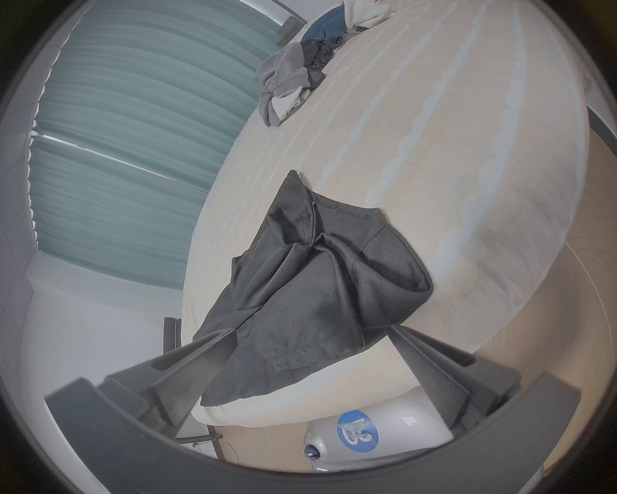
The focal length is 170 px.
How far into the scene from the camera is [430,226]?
0.323 feet

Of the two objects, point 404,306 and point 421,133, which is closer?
point 404,306

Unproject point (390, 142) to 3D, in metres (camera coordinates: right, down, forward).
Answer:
(0.079, -0.100, 0.134)

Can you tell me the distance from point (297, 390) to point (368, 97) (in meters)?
0.36

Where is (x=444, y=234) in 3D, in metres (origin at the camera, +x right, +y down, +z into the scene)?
(0.089, -0.008, 0.090)

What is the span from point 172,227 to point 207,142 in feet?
3.33

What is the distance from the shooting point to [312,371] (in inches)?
5.05

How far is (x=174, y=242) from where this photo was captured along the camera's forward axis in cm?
166.9

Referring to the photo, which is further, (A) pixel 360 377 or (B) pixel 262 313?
(B) pixel 262 313

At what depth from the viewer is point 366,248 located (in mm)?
122

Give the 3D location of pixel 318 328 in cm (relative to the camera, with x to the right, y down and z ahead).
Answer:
(0.8, 6.5, 12.5)

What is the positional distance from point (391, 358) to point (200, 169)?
1.84 metres

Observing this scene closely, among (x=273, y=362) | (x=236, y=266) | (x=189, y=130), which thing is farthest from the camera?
(x=189, y=130)

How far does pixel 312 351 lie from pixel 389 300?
0.07 meters

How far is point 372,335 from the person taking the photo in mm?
102

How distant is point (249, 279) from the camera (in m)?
0.22

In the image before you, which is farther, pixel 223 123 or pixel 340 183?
pixel 223 123

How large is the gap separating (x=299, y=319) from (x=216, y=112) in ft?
5.63

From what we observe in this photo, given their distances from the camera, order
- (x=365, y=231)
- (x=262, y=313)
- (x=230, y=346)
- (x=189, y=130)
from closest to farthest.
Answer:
(x=230, y=346) → (x=365, y=231) → (x=262, y=313) → (x=189, y=130)

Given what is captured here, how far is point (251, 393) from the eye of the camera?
0.601 feet

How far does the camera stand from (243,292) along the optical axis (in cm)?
21.8

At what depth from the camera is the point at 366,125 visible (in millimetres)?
161

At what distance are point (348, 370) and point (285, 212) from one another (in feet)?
0.60
